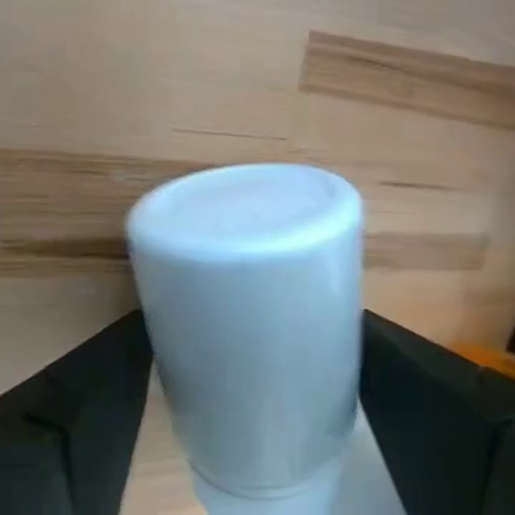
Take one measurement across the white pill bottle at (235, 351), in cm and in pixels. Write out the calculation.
Real size ~ 4.2 cm
Endpoints: (155, 362), (362, 334)
Apparent size = sqrt((362 - 155)**2 + (362 - 334)**2) = 209 px
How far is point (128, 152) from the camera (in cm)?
10.6
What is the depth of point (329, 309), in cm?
8.4
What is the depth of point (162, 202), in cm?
9.3
